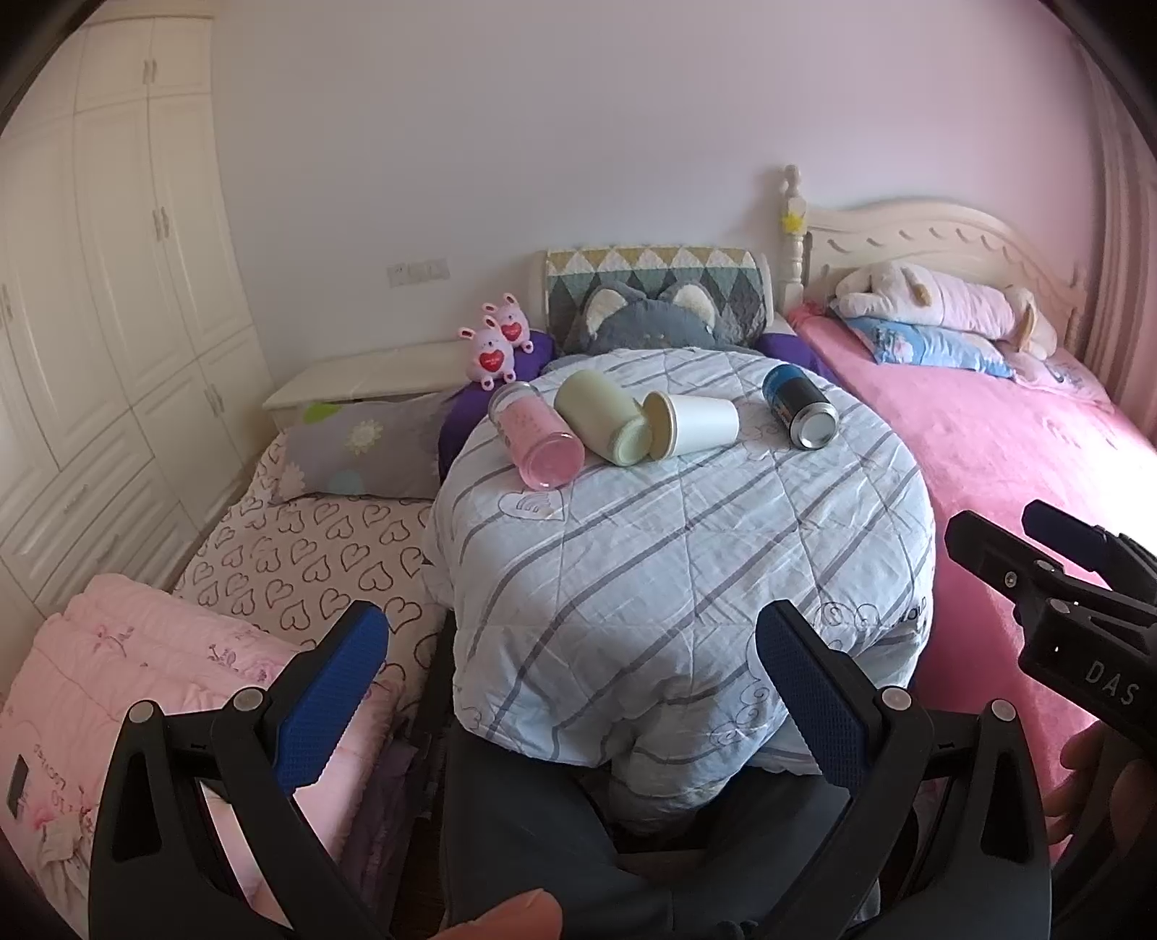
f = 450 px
the white paper cup physical width: 58 mm
required jaw opening for the pink jar: 61 mm
line length the white paper cup at column 685, row 422 to the pink jar at column 548, row 455: 141 mm
sensor-to-white paper cup distance: 439 mm
